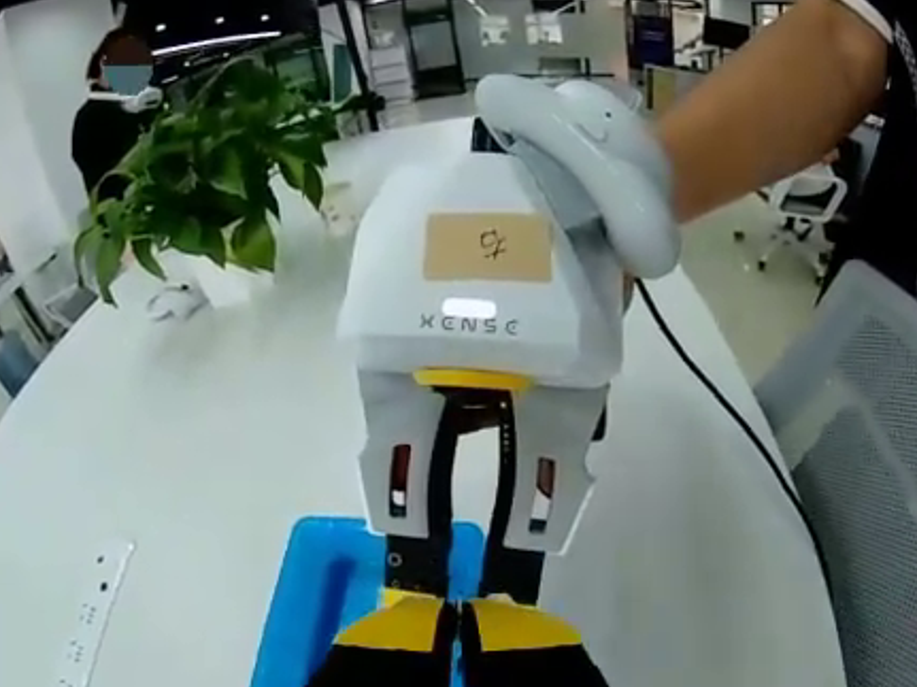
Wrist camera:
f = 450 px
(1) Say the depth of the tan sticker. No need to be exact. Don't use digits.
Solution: nine centimetres
